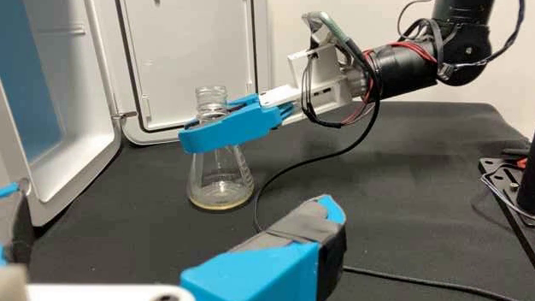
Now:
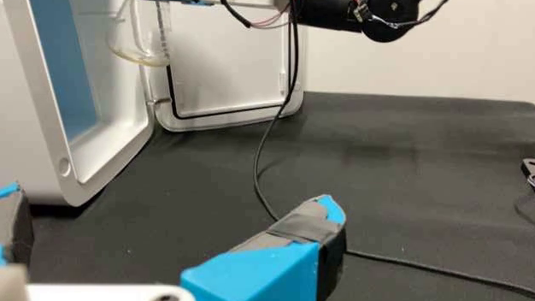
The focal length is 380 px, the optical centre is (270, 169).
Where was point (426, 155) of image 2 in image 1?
[391, 158]
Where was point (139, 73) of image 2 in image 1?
[103, 86]
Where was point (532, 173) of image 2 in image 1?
[487, 171]
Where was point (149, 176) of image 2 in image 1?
[117, 191]
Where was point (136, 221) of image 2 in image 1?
[102, 238]
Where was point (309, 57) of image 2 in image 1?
[277, 66]
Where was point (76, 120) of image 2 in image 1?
[37, 137]
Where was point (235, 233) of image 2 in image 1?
[203, 245]
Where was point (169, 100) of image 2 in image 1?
[135, 114]
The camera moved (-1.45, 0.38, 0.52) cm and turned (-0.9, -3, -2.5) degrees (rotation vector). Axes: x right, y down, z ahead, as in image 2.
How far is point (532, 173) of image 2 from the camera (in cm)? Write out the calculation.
Same point in image 1: (487, 171)
Lens distortion: too large to triangulate
Depth by eye ≈ 46.2 cm
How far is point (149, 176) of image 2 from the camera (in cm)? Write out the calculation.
Same point in image 1: (117, 191)
Lens distortion: small
Without the rotation = (117, 191) rotated by (0.9, 3, 2.5) degrees = (139, 179)
Shift in x = 139 − 149 = -10 px
Pixels from centre = 139 − 270 = -131 px
Depth = (focal length × move right − pixels from centre × move ahead) / shift = (380 × (-1.45) − (-131) × 0.52) / (-10) = (-551 − (-68.12)) / (-10) = -482.88 / (-10) = 48.3 cm
